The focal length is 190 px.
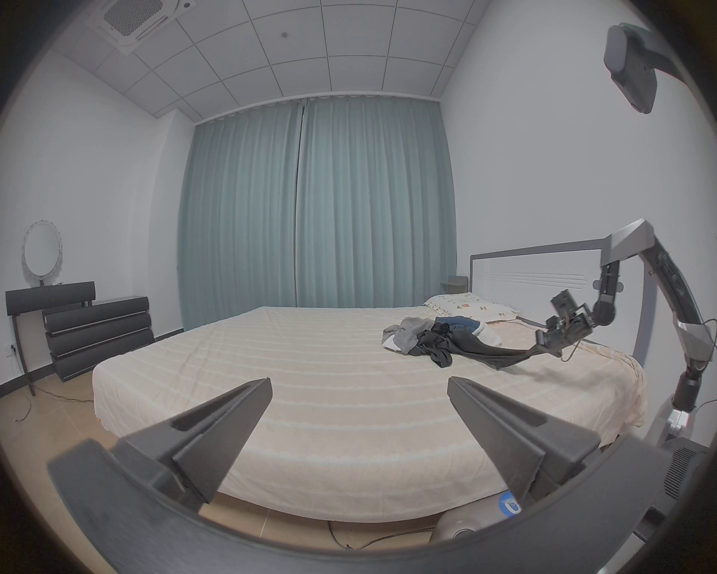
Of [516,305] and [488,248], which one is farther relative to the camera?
[488,248]

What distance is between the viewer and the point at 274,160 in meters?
1.813

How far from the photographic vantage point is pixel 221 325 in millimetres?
1045

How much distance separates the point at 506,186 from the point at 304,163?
74.39 inches

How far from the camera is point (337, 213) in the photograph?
1879 mm

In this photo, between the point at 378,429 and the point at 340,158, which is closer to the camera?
the point at 378,429

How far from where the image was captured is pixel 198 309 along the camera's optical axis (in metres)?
1.942

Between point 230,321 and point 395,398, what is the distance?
120.3 cm

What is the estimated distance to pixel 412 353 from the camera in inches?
27.53

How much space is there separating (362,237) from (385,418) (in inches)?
67.56

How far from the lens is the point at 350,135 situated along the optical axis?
180.3 centimetres

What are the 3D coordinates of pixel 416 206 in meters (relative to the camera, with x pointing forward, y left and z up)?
(1.891, -0.614, 0.836)

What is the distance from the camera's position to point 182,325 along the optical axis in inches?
77.03

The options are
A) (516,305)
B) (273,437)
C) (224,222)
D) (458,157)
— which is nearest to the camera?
(273,437)

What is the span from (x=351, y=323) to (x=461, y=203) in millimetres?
1649

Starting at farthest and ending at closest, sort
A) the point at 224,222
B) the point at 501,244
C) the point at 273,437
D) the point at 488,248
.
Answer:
1. the point at 224,222
2. the point at 488,248
3. the point at 501,244
4. the point at 273,437

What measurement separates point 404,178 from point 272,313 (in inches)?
72.29

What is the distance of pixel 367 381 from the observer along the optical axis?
1.742 ft

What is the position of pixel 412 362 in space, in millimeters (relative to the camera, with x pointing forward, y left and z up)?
(639, -194, -265)

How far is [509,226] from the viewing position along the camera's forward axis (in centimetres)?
108.4

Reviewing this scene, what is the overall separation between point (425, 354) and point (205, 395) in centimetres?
73.2

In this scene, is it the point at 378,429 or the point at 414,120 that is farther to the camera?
the point at 414,120

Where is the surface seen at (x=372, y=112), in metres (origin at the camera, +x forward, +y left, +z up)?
(1.777, -0.172, 2.030)
